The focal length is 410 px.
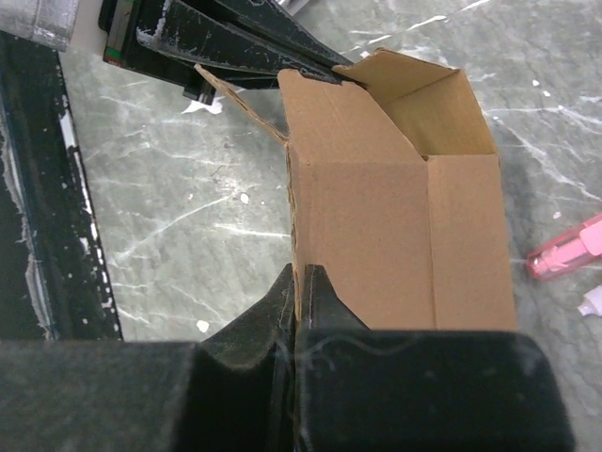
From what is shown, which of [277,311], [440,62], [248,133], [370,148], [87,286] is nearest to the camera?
[277,311]

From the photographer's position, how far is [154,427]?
0.099 feet

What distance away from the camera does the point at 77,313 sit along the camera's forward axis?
14.02 inches

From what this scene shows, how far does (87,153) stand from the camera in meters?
0.360

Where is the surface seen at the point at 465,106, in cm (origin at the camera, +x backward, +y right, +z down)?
(-21.5, 8.9, -6.4)

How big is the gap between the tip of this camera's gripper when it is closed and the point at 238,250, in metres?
0.182

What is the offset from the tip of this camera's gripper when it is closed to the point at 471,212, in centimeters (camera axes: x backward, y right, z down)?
(-4.0, 7.9, -2.4)

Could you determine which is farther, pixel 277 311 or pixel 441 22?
pixel 441 22

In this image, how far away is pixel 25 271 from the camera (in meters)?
0.366

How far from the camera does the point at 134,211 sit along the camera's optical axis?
13.66 inches

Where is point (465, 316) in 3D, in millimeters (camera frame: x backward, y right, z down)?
(-179, 74, 41)

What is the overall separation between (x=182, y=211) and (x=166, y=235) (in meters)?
0.024

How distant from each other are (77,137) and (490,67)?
0.341 meters

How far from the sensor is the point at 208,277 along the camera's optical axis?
1.080 feet

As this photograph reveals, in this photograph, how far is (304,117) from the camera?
0.572 ft

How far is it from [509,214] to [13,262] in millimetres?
411

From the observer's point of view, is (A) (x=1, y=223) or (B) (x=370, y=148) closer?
(B) (x=370, y=148)

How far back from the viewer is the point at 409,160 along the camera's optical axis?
0.173 metres

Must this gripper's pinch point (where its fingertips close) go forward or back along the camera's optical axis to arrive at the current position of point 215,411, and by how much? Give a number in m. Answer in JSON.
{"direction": "back", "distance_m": 0.109}

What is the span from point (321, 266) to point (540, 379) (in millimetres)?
109

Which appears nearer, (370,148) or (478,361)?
(478,361)

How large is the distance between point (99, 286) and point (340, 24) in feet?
0.952

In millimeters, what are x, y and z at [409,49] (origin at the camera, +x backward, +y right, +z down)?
(-296, 81, -130)

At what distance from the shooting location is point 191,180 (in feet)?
1.100

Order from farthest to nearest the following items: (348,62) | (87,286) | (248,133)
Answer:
(87,286), (248,133), (348,62)

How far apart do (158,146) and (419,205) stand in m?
0.249

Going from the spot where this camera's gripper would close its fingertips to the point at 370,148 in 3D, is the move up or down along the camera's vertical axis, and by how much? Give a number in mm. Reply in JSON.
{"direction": "up", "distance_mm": 50}
